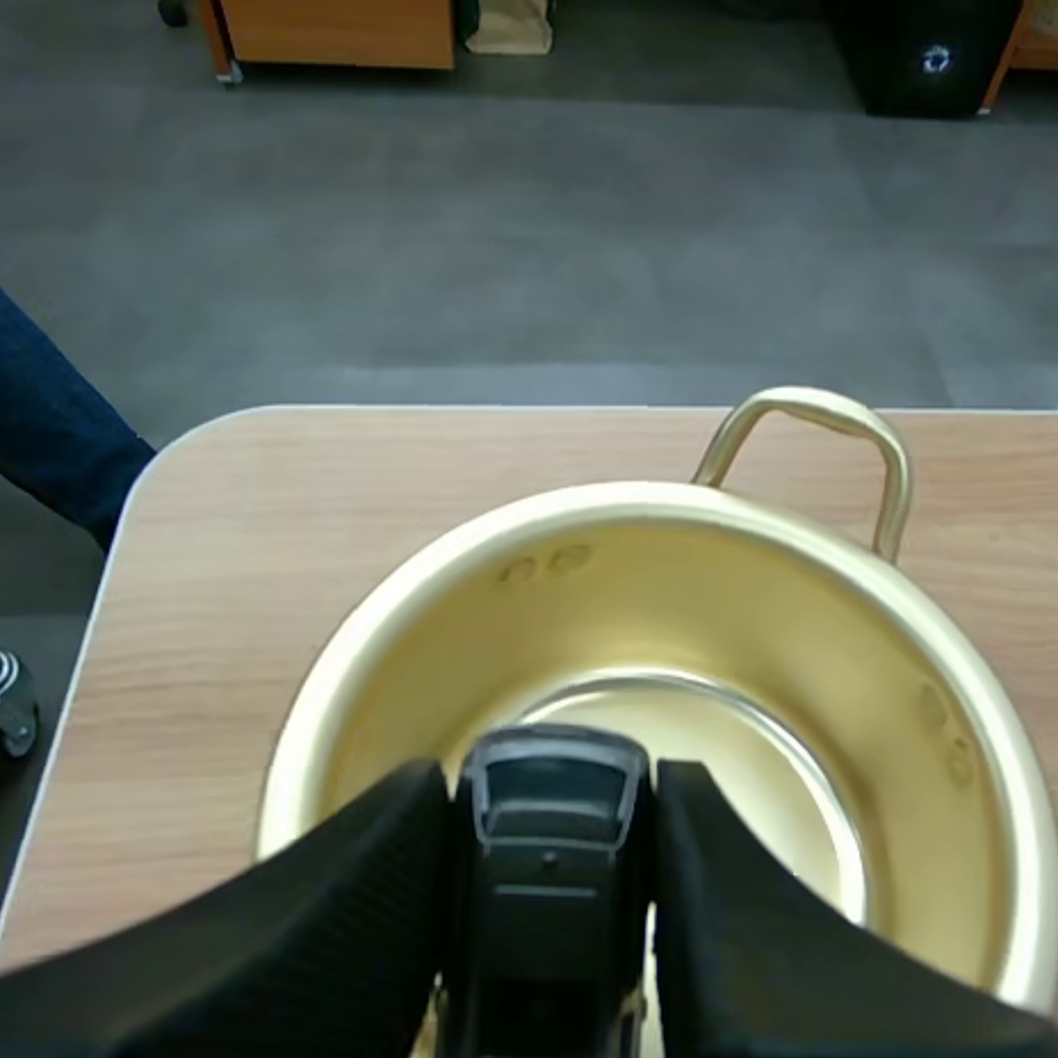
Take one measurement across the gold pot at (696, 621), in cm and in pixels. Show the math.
True size ≈ 14.5 cm
Edge pixels: (377, 589), (1019, 719)
Size in pixels = √((1019 − 377)² + (719 − 589)²) = 655 px
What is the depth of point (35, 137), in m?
1.632
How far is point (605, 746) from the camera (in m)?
0.113
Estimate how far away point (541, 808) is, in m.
0.105
